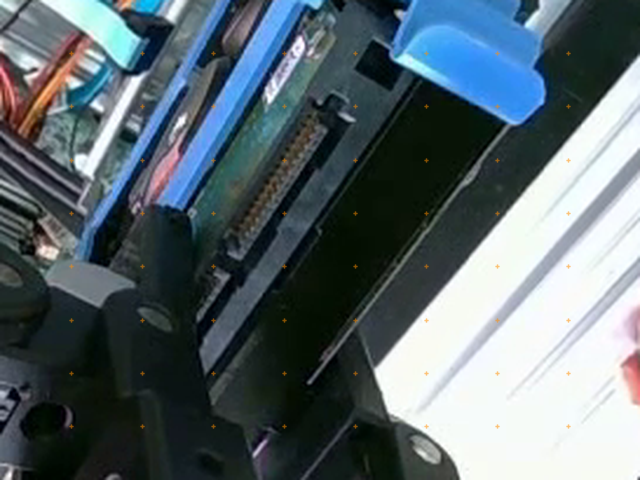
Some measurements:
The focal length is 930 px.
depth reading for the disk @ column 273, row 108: 14.2 cm
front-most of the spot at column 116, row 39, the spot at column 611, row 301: the spot at column 116, row 39
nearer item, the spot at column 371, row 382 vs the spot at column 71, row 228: the spot at column 371, row 382
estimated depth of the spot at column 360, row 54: 13.2 cm
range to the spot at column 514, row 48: 12.6 cm
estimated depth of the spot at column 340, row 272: 13.8 cm
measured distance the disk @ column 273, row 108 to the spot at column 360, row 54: 1.7 cm
